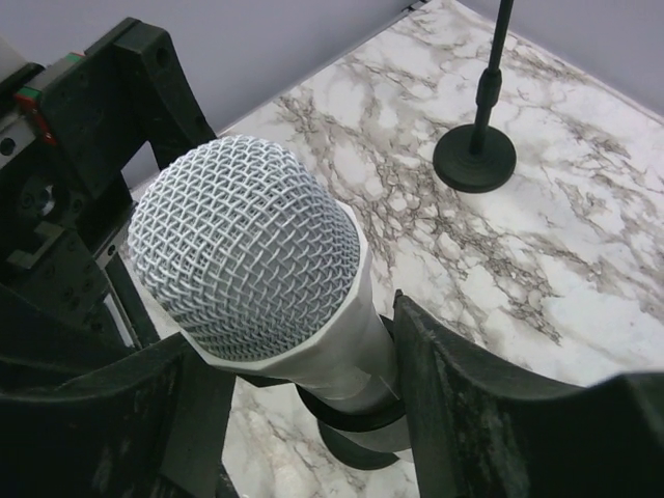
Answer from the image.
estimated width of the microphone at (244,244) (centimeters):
5.0
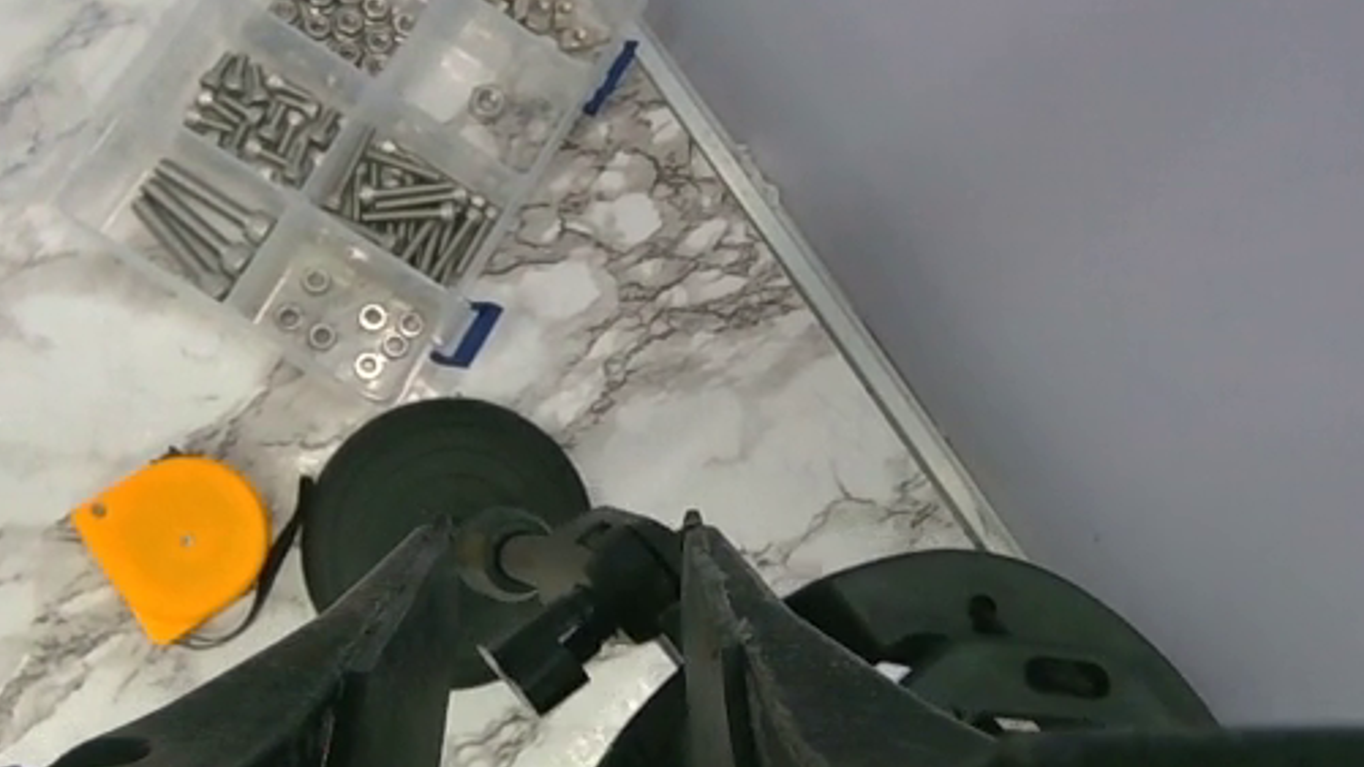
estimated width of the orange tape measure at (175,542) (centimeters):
5.7
